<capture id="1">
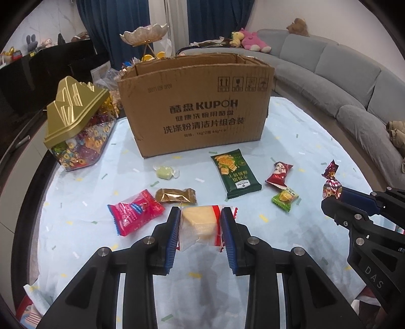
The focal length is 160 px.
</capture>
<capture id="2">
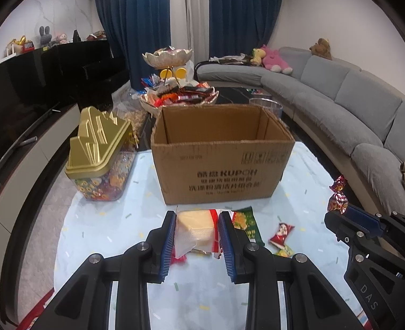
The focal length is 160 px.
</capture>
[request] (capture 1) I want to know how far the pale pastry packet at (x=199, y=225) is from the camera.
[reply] Maybe 115 millimeters.
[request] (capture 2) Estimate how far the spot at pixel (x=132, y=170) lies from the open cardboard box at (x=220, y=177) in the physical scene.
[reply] Estimated: 250 millimeters.
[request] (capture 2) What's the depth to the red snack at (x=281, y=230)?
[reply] Estimated at 256 millimeters.
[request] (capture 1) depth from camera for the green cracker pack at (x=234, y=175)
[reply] About 223 millimeters.
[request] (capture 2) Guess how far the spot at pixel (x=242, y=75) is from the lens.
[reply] 1658 millimeters or so.
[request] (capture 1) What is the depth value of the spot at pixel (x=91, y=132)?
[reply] Depth: 258 millimeters.
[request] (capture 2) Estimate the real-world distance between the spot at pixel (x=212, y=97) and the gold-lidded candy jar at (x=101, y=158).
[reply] approx 397 millimeters
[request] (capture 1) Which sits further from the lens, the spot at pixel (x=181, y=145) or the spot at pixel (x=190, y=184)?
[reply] The spot at pixel (x=181, y=145), it's more distant.
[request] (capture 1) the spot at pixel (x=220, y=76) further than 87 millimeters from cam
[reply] yes
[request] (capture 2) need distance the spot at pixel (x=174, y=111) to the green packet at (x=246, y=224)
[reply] It's about 267 millimeters.
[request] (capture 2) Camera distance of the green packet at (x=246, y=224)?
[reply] Somewhere near 279 millimeters.
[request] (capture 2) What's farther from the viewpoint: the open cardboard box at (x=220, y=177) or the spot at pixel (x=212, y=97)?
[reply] It would be the spot at pixel (x=212, y=97).
